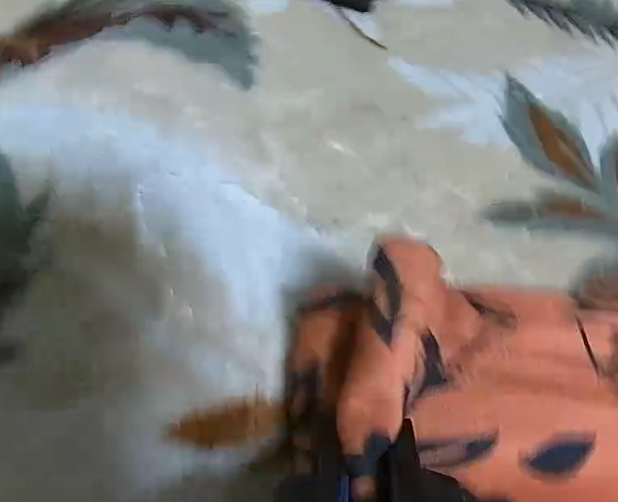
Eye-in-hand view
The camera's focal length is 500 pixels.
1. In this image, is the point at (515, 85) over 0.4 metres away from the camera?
no
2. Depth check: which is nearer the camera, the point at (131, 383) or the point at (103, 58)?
the point at (131, 383)
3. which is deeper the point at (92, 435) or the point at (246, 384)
the point at (246, 384)
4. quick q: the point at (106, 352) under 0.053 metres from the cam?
no
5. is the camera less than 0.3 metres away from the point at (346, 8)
yes
